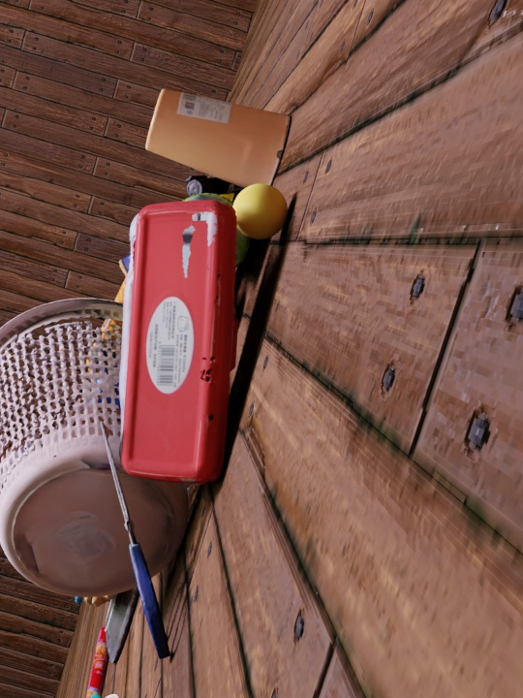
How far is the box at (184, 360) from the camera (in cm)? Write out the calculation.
Opposite edges: (187, 201), (170, 481)
Actual span across the line of sight: about 20.9 cm
Span in pixels = sqrt((187 - 170)^2 + (481 - 201)^2) = 281 px
Focal length: about 890 px
Depth = focal length * actual span / span in pixels = 890 * 20.9 / 281 = 66.2 cm
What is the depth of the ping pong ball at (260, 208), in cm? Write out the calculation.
Opposite edges: (260, 183), (260, 240)
Actual span across the line of sight: about 4.2 cm
Span in pixels = 240 - 183 = 57 px
Depth = focal length * actual span / span in pixels = 890 * 4.2 / 57 = 65.6 cm
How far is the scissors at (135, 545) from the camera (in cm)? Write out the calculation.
Opposite edges: (100, 423), (165, 657)
Actual span across the line of sight: about 17.6 cm
Span in pixels = sqrt((165 - 100)^2 + (657 - 423)^2) = 243 px
Depth = focal length * actual span / span in pixels = 890 * 17.6 / 243 = 64.5 cm
